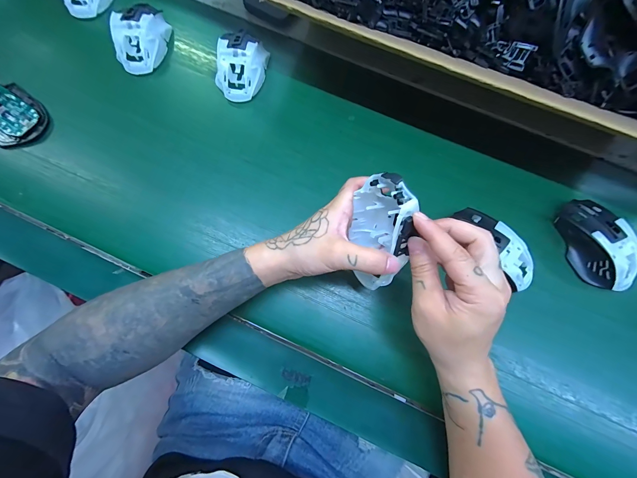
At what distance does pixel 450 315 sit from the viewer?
208mm

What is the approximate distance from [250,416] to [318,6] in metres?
0.540

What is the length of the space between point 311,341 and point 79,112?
0.436 m

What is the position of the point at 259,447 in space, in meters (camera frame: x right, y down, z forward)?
(-0.080, 0.281, 0.362)

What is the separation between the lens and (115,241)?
38.1cm

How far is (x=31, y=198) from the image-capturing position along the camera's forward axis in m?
0.334

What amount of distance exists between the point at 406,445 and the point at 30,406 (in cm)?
32.4

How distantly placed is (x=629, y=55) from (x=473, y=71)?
0.597 ft

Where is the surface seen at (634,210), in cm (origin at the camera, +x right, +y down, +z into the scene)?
(45.2, -4.1, 38.4)

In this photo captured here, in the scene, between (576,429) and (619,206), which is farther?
(619,206)

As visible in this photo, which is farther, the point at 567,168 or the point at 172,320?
the point at 567,168

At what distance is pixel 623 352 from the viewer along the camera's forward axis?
1.035 feet

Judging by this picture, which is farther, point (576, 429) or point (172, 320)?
point (576, 429)

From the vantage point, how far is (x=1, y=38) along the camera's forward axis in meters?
0.402

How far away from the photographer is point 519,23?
31.1cm

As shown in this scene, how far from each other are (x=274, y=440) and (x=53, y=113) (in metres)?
0.544

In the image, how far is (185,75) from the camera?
1.289 ft

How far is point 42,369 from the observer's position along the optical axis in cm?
21.9

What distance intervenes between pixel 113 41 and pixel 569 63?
0.597 m

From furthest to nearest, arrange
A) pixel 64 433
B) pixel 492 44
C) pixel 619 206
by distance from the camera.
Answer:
pixel 619 206
pixel 492 44
pixel 64 433

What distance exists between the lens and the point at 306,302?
0.314 m

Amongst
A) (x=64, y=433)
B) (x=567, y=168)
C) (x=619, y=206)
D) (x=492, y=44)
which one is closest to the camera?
(x=64, y=433)

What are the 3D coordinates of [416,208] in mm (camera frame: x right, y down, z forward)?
(80, -25, 219)
